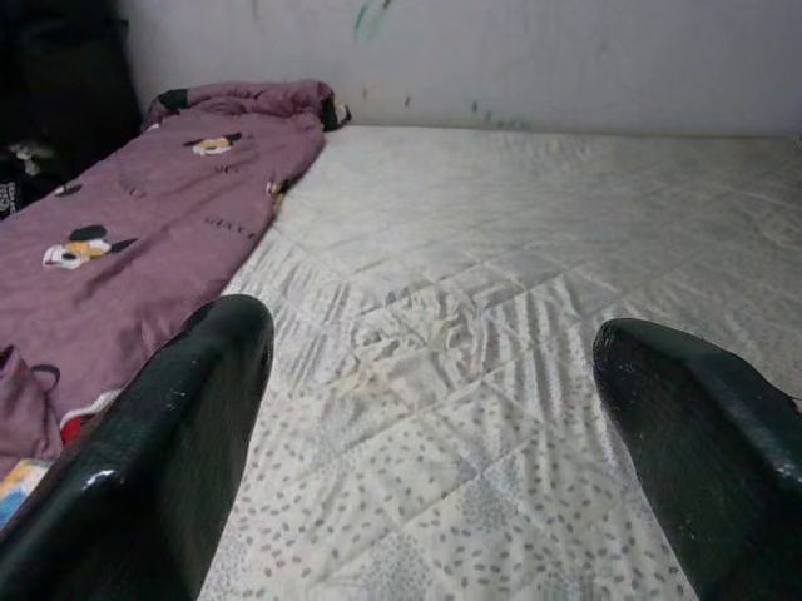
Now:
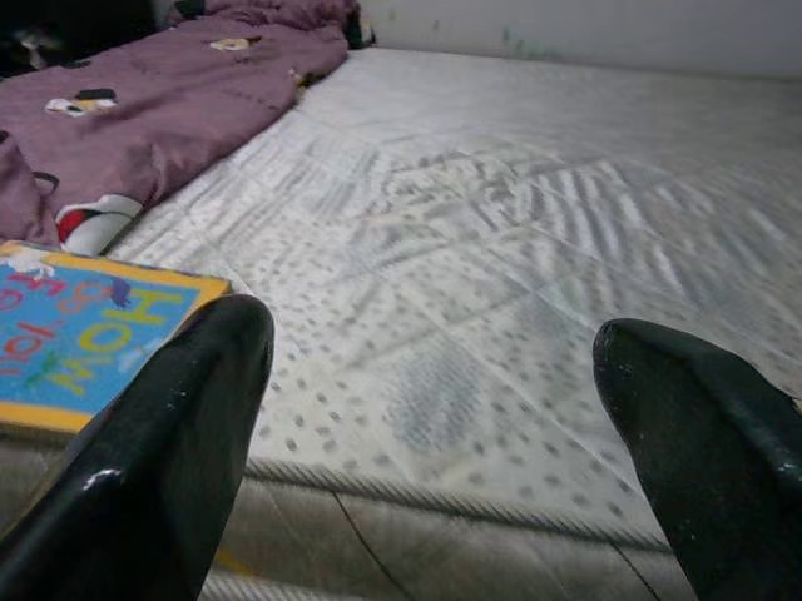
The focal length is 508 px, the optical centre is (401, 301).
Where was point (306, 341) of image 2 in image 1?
[281, 551]
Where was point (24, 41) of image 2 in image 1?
[19, 153]
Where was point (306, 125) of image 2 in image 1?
[283, 250]
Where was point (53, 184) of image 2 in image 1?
[55, 377]
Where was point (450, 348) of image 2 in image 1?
[404, 553]
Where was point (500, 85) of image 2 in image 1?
[468, 172]
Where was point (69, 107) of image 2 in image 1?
[64, 254]
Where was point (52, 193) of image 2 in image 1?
[54, 388]
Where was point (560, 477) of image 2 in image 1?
out of view
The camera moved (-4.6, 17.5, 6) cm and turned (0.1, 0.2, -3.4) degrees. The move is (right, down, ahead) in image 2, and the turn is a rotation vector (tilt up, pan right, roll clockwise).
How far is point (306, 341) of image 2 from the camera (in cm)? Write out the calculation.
In image 1: (281, 551)
Lens distortion: small
Corrected for the turn = (281, 551) rotated by (-0.1, -0.2, 3.4) degrees = (264, 545)
Parallax in y = 545 - 341 = 204 px
Pixels from centre = 545 - 301 = 244 px
Depth = (focal length * move down - pixels from centre * move ahead) / parallax = (508 * 17.5 - 244 * 6) / 204 = (8890 - 1464) / 204 = 7426 / 204 = 36.4 cm
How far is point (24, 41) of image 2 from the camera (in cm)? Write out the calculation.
In image 1: (19, 153)
Lens distortion: small
Corrected for the turn = (19, 153) rotated by (-0.1, -0.2, 3.4) degrees = (26, 131)
Parallax in y = 131 - 41 = 90 px
Pixels from centre = 131 - 301 = -170 px
Depth = (focal length * move down - pixels from centre * move ahead) / parallax = (508 * 17.5 - (-170) * 6) / 90 = (8890 - (-1020)) / 90 = 9910 / 90 = 110.1 cm
